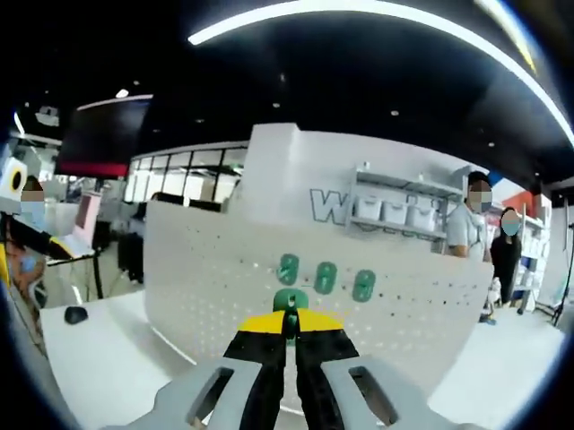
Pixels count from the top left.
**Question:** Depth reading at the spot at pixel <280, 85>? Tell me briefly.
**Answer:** Looks like 74.9 in.

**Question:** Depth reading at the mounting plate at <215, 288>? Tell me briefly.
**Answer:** Looks like 11.7 in.

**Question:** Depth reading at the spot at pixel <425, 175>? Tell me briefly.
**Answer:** Looks like 87.9 in.

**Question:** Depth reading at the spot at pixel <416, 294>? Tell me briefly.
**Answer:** Looks like 7.8 in.

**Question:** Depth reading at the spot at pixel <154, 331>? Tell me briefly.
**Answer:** Looks like 14.7 in.

